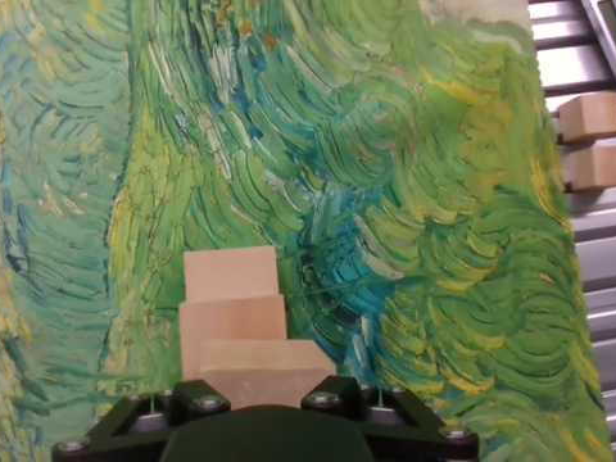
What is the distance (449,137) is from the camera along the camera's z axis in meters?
0.466

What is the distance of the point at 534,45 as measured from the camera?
48.3cm

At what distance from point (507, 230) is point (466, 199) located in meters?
0.040

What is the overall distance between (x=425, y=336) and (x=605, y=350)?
145 millimetres

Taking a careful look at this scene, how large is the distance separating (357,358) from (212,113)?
0.706 feet

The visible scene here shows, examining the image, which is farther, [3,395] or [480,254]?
[480,254]

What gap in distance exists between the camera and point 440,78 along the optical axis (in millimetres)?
468

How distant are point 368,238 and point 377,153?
0.067 meters

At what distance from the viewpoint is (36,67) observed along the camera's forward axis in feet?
1.389

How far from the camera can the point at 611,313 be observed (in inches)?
18.71

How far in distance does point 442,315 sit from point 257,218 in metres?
0.160

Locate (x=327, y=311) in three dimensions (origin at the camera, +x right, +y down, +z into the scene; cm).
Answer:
(1.5, 6.1, 44.0)

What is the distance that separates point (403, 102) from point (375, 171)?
59mm

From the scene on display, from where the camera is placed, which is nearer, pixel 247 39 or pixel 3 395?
pixel 3 395

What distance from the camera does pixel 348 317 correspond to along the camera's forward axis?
1.440 ft

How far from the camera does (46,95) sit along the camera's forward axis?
0.423 m

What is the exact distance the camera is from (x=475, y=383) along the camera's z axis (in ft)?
1.480

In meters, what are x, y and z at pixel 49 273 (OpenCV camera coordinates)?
(-0.187, 0.031, 0.412)

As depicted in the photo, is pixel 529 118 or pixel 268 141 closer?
pixel 268 141

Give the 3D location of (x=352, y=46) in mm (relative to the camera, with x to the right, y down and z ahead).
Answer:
(35, -146, 461)

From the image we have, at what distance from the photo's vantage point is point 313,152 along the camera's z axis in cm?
44.3
